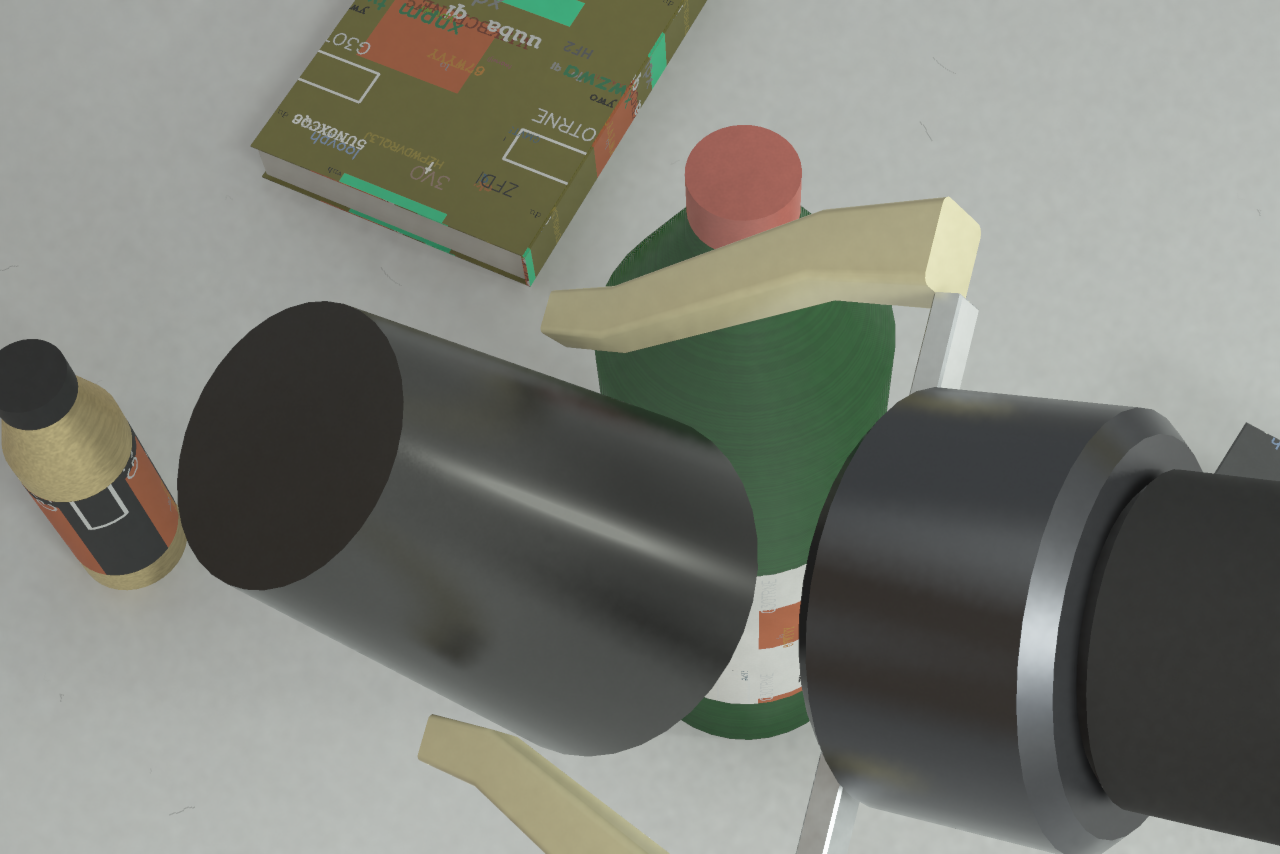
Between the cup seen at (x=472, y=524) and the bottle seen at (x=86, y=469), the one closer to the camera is the cup.
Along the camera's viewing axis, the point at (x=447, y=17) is 89.5 cm out.
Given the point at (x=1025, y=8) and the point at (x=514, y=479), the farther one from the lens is the point at (x=1025, y=8).
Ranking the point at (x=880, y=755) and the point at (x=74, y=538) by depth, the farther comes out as the point at (x=74, y=538).
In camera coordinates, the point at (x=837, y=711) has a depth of 31.5 cm.
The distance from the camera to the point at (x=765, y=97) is 89.5 cm.
